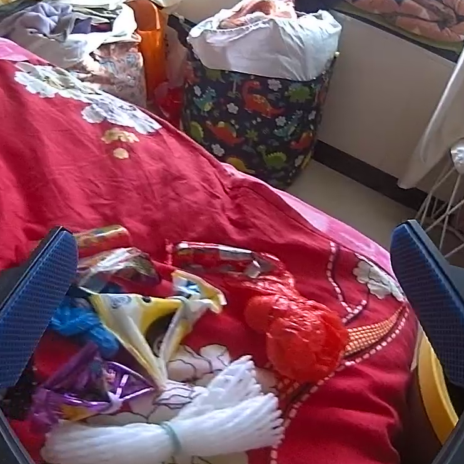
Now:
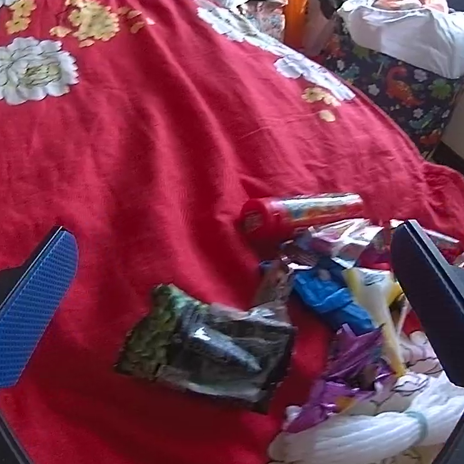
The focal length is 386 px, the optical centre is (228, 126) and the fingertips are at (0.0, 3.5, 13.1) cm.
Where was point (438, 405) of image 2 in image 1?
[195, 417]
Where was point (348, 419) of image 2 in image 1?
[86, 426]
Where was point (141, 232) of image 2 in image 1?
out of view
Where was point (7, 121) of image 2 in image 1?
out of view
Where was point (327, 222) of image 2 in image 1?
[91, 255]
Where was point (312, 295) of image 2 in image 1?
[57, 321]
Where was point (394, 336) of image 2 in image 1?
[150, 352]
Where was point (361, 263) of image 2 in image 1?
[111, 289]
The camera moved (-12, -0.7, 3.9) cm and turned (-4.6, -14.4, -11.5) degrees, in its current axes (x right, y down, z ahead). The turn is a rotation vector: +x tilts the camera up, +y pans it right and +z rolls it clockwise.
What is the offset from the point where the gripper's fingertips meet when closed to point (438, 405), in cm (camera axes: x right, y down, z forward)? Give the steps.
In image 1: (195, 417)
Lens distortion: too large to triangulate
Estimated depth ~ 14.6 cm
Right of the camera ~ 11.5 cm
Down from the camera ~ 15.4 cm
From the fingertips = (right, down, depth) - fingertips = (11.5, 15.4, 14.6) - (0.0, 3.5, 13.1) = (11.5, 11.9, 1.5) cm
Between the fingers? no
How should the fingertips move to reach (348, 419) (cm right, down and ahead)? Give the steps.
In image 1: (86, 426)
Lens distortion: too large to triangulate
Estimated depth ~ 13.7 cm
Right of the camera ~ 5.7 cm
Down from the camera ~ 13.9 cm
From the fingertips = (right, down, depth) - fingertips = (5.7, 13.9, 13.7) - (0.0, 3.5, 13.1) = (5.7, 10.4, 0.6) cm
Between the fingers? no
